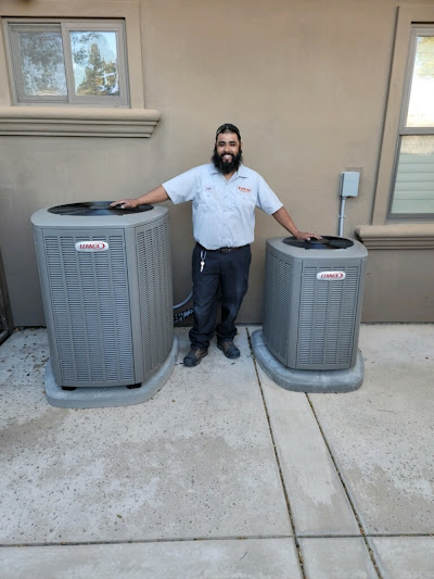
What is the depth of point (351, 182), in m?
3.37
